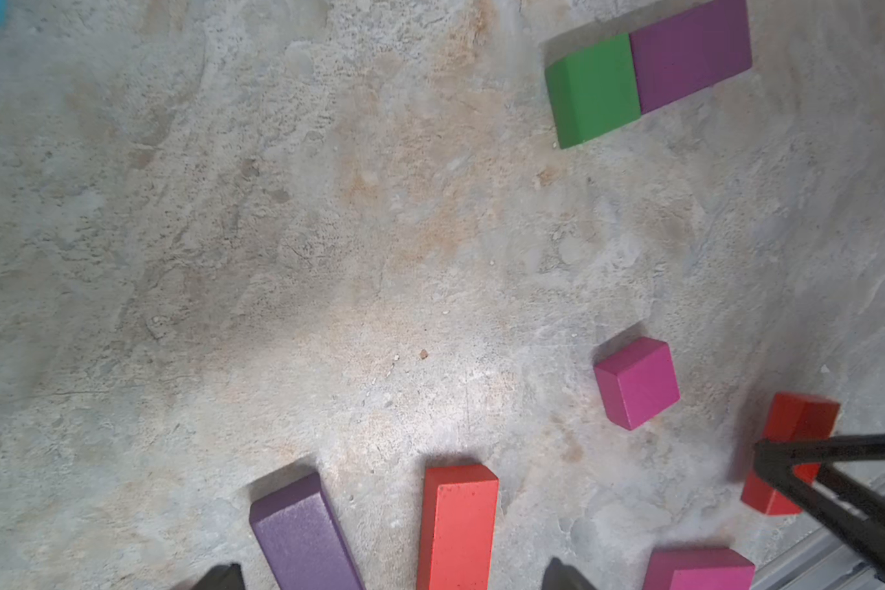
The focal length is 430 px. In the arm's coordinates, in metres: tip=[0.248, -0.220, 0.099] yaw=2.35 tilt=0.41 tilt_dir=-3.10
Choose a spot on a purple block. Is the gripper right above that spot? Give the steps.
Purple block: at (294, 524)
Going straight down, the gripper lands at: (336, 431)
Error right in the picture ≈ -0.018 m
Error up in the picture ≈ -0.028 m
Picture right, in the arm's axes = (cos(yaw), sin(yaw)) = (cos(2.35), sin(2.35)) = (-0.703, 0.711)
Picture up, in the arm's axes = (-sin(yaw), cos(yaw)) = (-0.711, -0.703)
Move = error right × picture right + error up × picture up = -0.018 × (-0.703, 0.711) + (-0.028) × (-0.711, -0.703) = (0.033, 0.007) m
Goal = tip + move = (0.248, -0.220) + (0.033, 0.007) = (0.281, -0.213) m
Length of the move = √(0.033² + 0.007²) = 0.034 m
Lined up (within 0.02 m)? 0.034 ≥ 0.02, so no
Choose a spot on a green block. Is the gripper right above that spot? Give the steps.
Green block: at (592, 82)
Going straight down, the gripper lands at: (336, 431)
Error right in the picture ≈ 0.096 m
Error up in the picture ≈ 0.126 m
Picture right, in the arm's axes = (cos(yaw), sin(yaw)) = (cos(2.35), sin(2.35)) = (-0.703, 0.711)
Picture up, in the arm's axes = (-sin(yaw), cos(yaw)) = (-0.711, -0.703)
Move = error right × picture right + error up × picture up = 0.096 × (-0.703, 0.711) + 0.126 × (-0.711, -0.703) = (-0.157, -0.020) m
Goal = tip + move = (0.248, -0.220) + (-0.157, -0.020) = (0.091, -0.240) m
Length of the move = √((-0.157)² + (-0.020)²) = 0.158 m
Lined up (within 0.02 m)? 0.158 ≥ 0.02, so no
